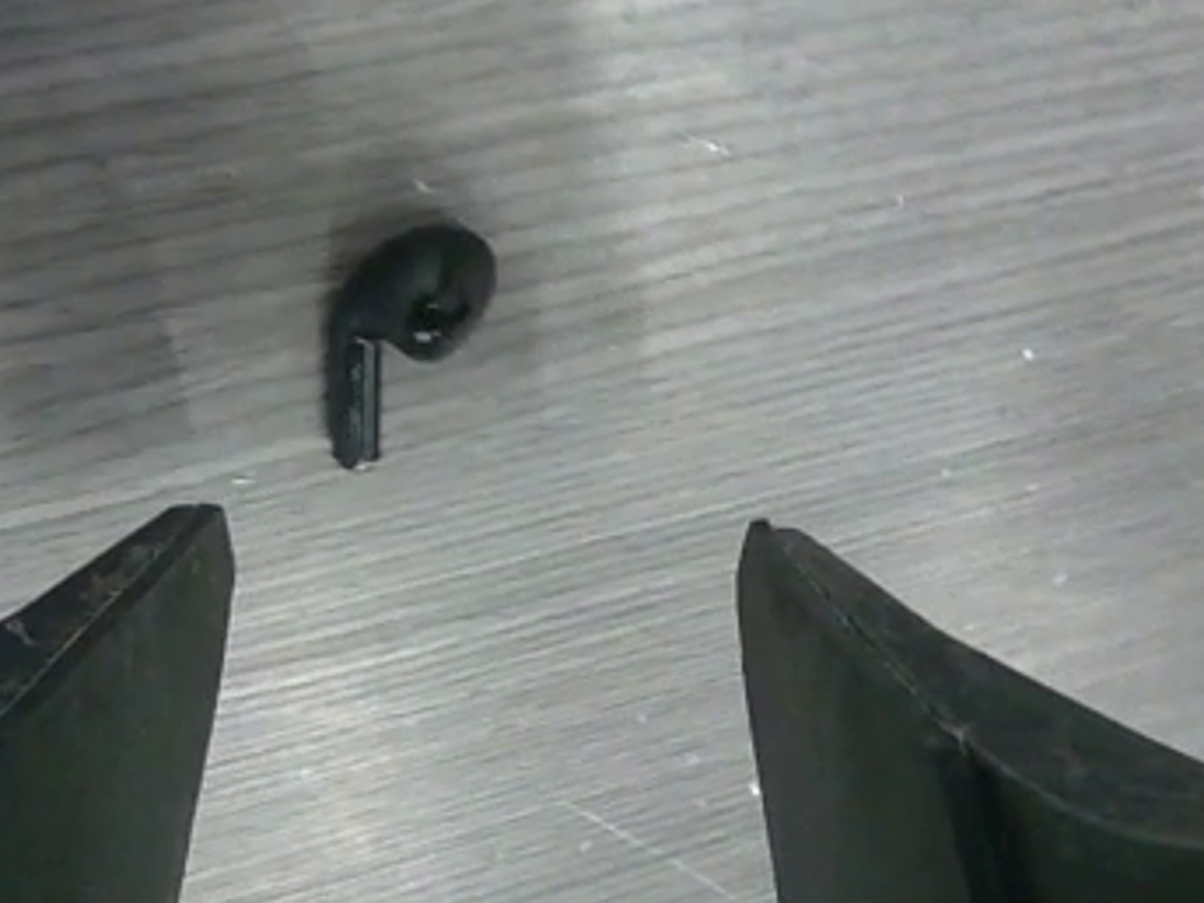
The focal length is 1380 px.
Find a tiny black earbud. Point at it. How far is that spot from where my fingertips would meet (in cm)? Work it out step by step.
Where the fingertips would meet: pixel (476, 540), depth ≈ 14.9 cm
Tiny black earbud: pixel (421, 288), depth ≈ 15.4 cm
Ahead = object depth - fingertip depth = 15.4 - 14.9 = 0.5 cm
Right of the fingertips ≈ -0.6 cm
Down from the fingertips ≈ -2.8 cm
Distance = √(ahead² + right² + down²) = √(0.5² + (-0.6)² + (-2.8)²) = 2.9 cm
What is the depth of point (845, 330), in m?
0.183
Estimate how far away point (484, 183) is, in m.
0.156
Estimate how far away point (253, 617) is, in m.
0.178
